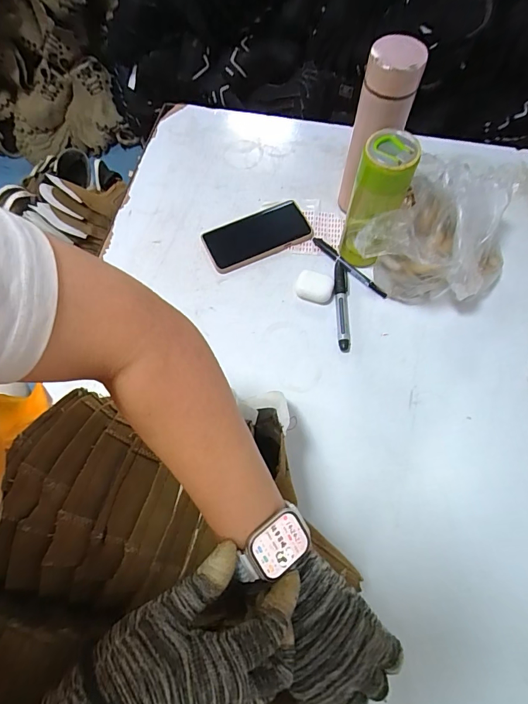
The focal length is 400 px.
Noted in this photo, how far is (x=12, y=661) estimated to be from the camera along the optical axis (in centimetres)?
30.7

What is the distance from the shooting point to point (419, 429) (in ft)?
1.685

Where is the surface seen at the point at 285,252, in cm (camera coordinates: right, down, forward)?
(3.5, -15.7, 62.6)

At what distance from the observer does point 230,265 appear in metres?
0.612

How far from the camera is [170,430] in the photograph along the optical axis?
267mm

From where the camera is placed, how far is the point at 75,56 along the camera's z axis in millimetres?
1677

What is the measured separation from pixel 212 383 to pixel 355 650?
0.712 feet

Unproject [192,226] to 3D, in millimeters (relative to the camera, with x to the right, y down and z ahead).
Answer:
(-116, -205, 649)

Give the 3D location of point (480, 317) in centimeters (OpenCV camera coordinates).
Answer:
(31.5, -5.0, 58.1)

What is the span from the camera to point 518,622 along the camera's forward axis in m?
0.432

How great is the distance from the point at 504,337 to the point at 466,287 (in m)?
0.100

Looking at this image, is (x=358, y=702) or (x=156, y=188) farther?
(x=156, y=188)

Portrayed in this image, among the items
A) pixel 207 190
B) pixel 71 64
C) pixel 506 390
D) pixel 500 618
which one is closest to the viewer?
pixel 500 618

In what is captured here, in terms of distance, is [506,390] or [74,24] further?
[74,24]

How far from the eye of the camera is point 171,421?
0.867ft

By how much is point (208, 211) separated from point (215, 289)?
15.5 cm

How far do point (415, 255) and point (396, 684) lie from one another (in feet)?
1.537

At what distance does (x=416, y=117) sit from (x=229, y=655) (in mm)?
1599

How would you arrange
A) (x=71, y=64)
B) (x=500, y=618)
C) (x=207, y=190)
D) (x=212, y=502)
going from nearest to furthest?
(x=212, y=502) < (x=500, y=618) < (x=207, y=190) < (x=71, y=64)

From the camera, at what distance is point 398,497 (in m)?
0.491

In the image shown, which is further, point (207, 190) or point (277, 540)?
point (207, 190)

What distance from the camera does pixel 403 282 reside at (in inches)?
22.53

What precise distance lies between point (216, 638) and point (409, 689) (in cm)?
28.4
